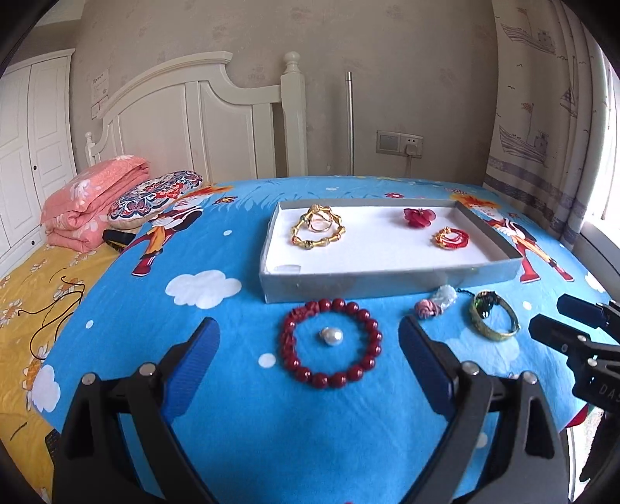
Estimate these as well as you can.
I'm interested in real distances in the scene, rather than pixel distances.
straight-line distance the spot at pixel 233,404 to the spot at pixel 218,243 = 8.6 inches
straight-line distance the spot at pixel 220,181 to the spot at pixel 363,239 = 33.2 inches
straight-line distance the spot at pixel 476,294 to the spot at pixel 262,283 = 7.7 inches
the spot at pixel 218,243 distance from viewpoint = 11.8 inches
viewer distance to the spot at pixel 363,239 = 11.4 inches
